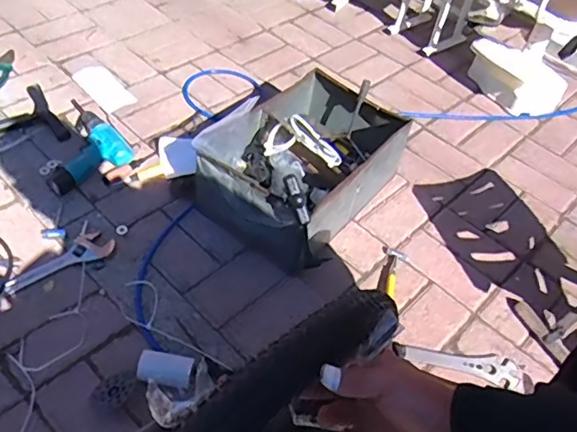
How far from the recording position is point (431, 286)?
3.580 ft

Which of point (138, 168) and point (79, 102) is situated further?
point (79, 102)

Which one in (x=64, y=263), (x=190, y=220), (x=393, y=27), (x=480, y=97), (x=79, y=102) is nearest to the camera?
(x=64, y=263)

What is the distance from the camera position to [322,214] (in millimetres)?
992

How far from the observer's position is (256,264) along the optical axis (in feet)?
3.492

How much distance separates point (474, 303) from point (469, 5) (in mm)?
1006

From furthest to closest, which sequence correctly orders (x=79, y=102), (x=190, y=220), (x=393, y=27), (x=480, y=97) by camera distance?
(x=393, y=27), (x=480, y=97), (x=79, y=102), (x=190, y=220)

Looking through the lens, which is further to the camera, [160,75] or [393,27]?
[393,27]

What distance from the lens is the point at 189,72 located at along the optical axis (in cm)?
144.9

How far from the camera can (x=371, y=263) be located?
3.630 ft

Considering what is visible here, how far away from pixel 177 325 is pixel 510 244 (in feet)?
2.383

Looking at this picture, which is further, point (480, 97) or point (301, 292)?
point (480, 97)

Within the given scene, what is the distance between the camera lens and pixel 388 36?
1.675 metres

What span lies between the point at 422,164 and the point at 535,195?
10.71 inches

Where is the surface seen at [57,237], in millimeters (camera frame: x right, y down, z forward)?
(-449, 41, 1050)

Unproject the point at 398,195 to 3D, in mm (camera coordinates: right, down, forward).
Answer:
(250, -47, 1239)

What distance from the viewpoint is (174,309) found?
0.976 meters

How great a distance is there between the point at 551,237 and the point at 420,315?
0.414 metres

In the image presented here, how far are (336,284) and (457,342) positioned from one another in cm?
24.8

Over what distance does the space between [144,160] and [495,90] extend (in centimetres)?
95.5

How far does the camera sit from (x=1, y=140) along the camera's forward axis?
3.907 feet

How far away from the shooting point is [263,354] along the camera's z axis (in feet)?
1.552

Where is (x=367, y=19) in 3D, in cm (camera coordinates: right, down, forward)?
(25.1, -62.3, 173.0)
